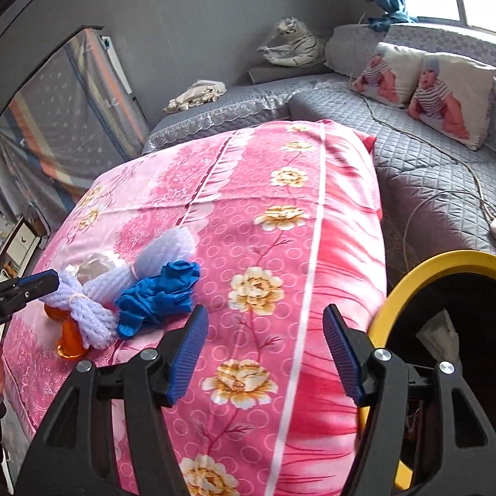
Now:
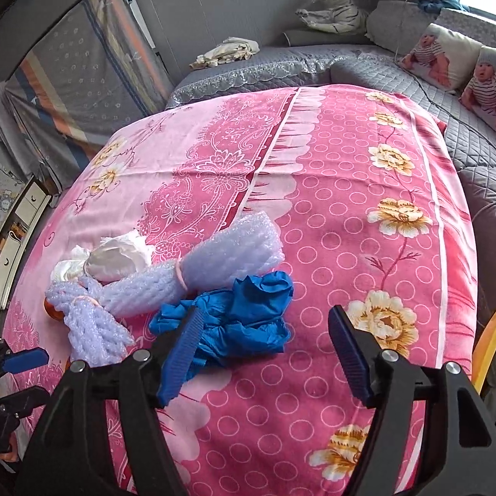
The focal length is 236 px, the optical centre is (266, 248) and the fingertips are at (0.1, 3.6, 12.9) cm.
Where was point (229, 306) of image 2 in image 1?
[158, 282]
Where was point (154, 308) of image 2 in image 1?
[120, 292]
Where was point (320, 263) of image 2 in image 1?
[219, 255]
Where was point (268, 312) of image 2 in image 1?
[180, 284]
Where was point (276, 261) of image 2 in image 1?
[186, 254]
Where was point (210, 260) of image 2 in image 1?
[148, 256]
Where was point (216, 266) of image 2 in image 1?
[152, 260]
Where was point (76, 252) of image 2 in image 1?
[69, 269]
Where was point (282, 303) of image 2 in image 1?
[188, 278]
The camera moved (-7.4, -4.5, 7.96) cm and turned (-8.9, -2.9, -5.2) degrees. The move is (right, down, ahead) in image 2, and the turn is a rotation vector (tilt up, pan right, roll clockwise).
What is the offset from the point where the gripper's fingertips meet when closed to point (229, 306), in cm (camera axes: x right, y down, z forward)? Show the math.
Match in image 1: (158, 282)
Lens distortion: small
Without the rotation = (158, 282) rotated by (8.9, 2.9, 5.2) degrees = (172, 236)
Shift in y = 236 - 306 = -70 px
Pixels from centre = 236 - 248 = -12 px
Depth = (focal length * move down - pixels from centre * move ahead) / shift = (236 * (-4.5) - (-12) * 7.96) / (-70) = (-1062 - (-95.52)) / (-70) = -966.48 / (-70) = 13.8 cm
Right of the camera: about -2.3 cm
Down from the camera: about 3.5 cm
From the fingertips = (right, down, depth) - fingertips = (-2.3, 3.5, 13.8) - (0.1, 3.6, 12.9) = (-2.4, -0.1, 0.9) cm
Between the fingers? maybe
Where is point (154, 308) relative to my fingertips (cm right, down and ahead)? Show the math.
Match in image 1: (120, 292)
Lens distortion: noticeable, but triangulation still works here
Without the rotation = (120, 292) rotated by (8.9, 2.9, 5.2) degrees = (136, 242)
Shift in y = 242 - 308 = -66 px
Pixels from centre = 242 - 248 = -6 px
Depth = (focal length * move down - pixels from centre * move ahead) / shift = (236 * (-4.5) - (-6) * 7.96) / (-66) = (-1062 - (-47.76)) / (-66) = -1014.24 / (-66) = 15.4 cm
Right of the camera: about -8.2 cm
Down from the camera: about 4.4 cm
From the fingertips = (right, down, depth) - fingertips = (-8.2, 4.4, 15.4) - (0.1, 3.6, 12.9) = (-8.3, 0.8, 2.5) cm
Between the fingers? no
